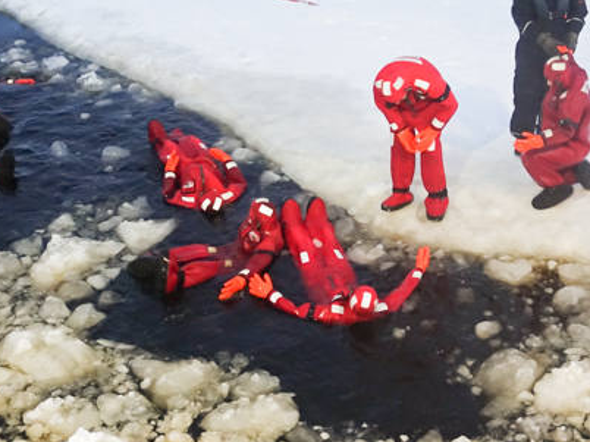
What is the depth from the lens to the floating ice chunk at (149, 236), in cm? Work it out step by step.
Edge pixels: (116, 230), (175, 227)
Physical span across the line of sight ≈ 38.5 cm
Span in pixels = √((175 − 116)² + (230 − 227)²) = 59 px
Focal length ≈ 920 px
Depth = focal length × physical span / span in pixels = 920 × 38.5 / 59 = 600.3 cm
